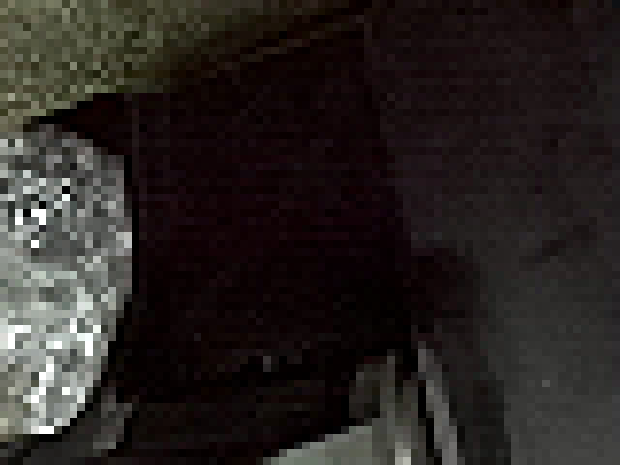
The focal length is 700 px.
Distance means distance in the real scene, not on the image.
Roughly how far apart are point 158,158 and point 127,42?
1.304 ft

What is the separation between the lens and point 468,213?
0.408 meters

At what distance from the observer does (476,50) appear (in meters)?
0.429

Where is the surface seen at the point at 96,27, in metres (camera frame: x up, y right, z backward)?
(0.256, -0.266, -0.874)

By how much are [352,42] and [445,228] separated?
0.478ft

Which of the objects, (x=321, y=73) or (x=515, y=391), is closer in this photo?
(x=515, y=391)

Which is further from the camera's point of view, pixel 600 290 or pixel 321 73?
pixel 321 73

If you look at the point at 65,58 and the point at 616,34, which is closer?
the point at 616,34

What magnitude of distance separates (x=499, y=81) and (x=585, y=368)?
0.172 m

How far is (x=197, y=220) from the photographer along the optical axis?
1.605 feet

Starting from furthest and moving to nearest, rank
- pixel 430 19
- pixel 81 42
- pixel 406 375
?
pixel 81 42 > pixel 430 19 > pixel 406 375

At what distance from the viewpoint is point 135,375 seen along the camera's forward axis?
0.473 metres

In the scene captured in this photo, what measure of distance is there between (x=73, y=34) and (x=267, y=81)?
0.500m

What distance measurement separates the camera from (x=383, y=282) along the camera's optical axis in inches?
16.96

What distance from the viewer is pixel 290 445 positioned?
266 millimetres

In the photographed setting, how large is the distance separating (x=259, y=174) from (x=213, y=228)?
0.163 feet

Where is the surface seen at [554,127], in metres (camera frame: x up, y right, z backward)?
(0.060, 0.139, -0.405)

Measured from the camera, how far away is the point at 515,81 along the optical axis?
0.418 meters

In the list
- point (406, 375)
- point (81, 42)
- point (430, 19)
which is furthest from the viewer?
point (81, 42)

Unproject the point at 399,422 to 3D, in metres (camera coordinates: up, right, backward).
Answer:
(-0.086, 0.040, -0.315)

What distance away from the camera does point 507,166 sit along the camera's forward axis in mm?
408

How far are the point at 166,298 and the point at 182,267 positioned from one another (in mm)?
24

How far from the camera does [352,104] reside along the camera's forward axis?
0.460 metres
